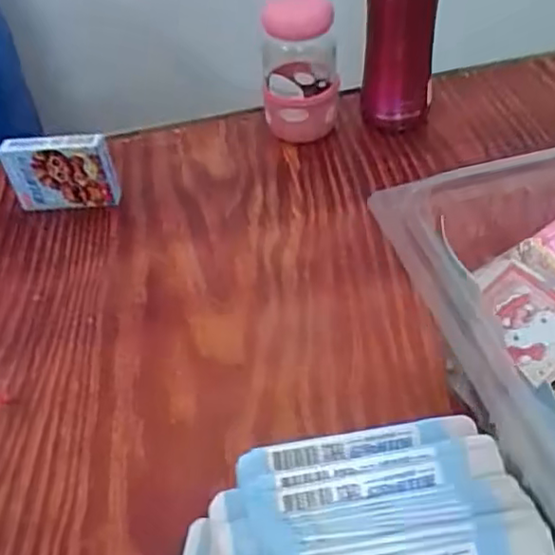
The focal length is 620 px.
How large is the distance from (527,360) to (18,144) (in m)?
0.45

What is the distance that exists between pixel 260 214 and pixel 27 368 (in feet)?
0.75

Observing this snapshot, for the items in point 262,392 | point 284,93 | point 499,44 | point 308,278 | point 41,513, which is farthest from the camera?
point 499,44

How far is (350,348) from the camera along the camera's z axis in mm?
445

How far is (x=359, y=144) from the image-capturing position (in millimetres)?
639

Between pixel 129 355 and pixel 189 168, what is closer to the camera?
pixel 129 355

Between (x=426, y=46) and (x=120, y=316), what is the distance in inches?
14.46

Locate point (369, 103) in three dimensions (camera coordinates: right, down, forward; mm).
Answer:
(93, -176, 632)

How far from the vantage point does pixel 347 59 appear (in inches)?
39.77

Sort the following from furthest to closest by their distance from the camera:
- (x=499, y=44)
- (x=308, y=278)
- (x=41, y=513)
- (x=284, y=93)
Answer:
1. (x=499, y=44)
2. (x=284, y=93)
3. (x=308, y=278)
4. (x=41, y=513)

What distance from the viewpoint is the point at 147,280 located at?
0.51 metres

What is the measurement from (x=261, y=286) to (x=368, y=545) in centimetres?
24.2

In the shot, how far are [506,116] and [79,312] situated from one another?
54.0 centimetres

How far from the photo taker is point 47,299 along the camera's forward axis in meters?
0.51

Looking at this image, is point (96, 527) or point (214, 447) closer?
point (96, 527)

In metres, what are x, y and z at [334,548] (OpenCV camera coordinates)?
(0.027, 0.130, 0.300)

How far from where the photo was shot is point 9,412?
16.84 inches

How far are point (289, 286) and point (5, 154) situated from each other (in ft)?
0.92

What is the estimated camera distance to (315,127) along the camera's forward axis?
0.62m

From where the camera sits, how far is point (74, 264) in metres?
0.53

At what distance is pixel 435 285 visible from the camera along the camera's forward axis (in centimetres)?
31.7

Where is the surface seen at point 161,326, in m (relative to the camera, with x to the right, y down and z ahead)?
(-0.088, 0.037, 0.472)

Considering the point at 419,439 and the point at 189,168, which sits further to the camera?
the point at 189,168
